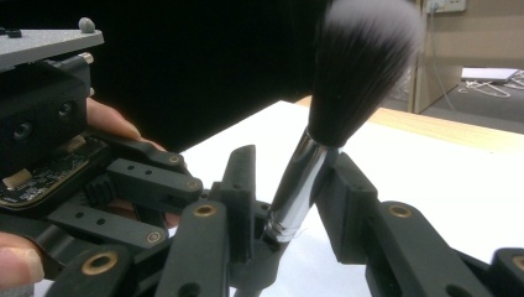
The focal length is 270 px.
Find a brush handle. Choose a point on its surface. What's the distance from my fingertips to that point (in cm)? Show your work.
Where the fingertips would meet: at (283, 169), depth ≈ 11.2 cm
Brush handle: at (313, 157), depth ≈ 7.6 cm
Forward = object depth - fingertip depth = 7.6 - 11.2 = -3.6 cm
Right of the fingertips ≈ 0.6 cm
Down from the fingertips ≈ -0.6 cm
Total distance = √(forward² + right² + down²) = √((-3.6)² + 0.6² + (-0.6)²) = 3.7 cm
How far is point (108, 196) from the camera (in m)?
0.12
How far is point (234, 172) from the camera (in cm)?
9.5
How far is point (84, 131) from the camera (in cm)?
13.4
